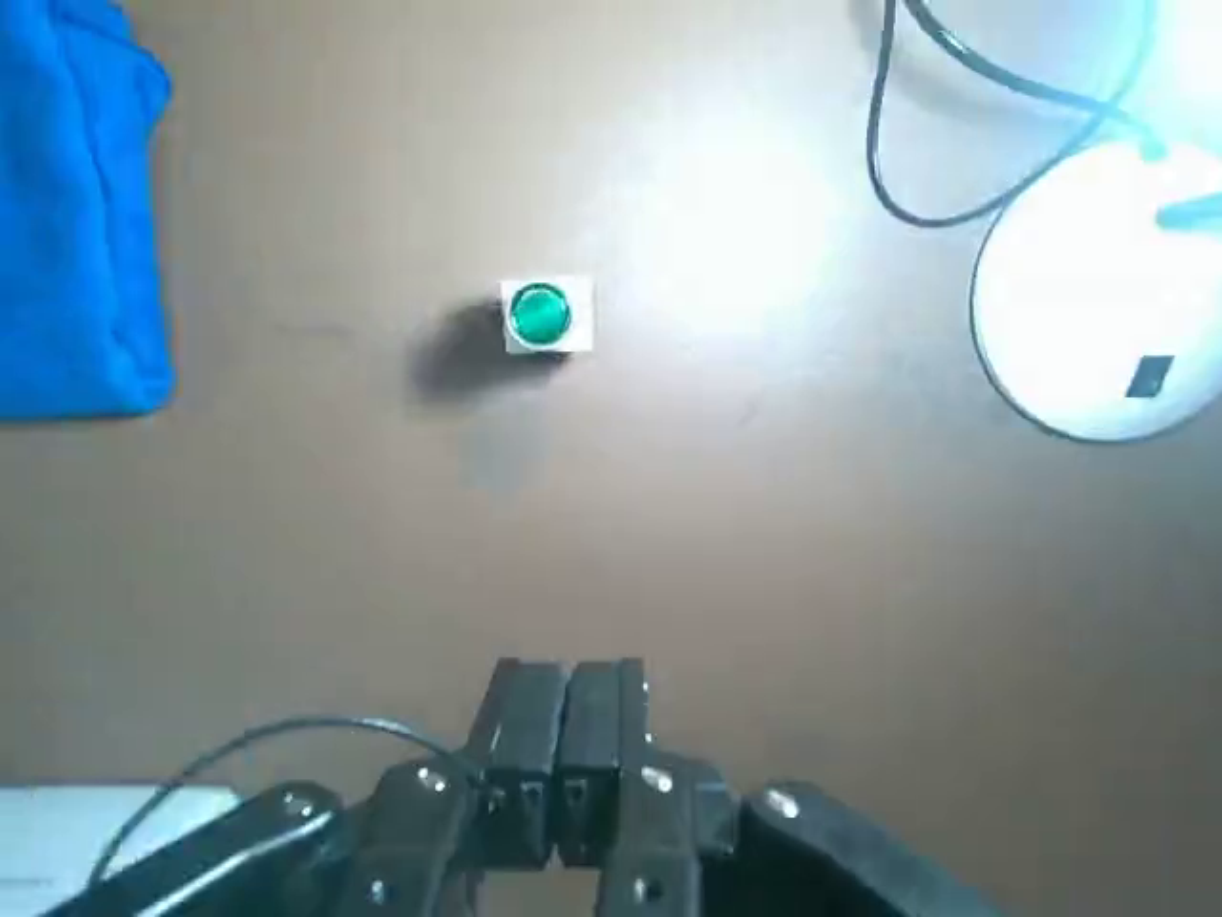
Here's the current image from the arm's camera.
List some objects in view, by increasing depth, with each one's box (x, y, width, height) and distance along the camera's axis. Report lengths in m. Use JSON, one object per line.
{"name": "white plastic object", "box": [500, 275, 96, 80], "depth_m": 0.307}
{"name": "blue cloth", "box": [0, 0, 174, 420], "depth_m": 0.313}
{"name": "white plastic object", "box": [972, 141, 250, 300], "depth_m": 0.344}

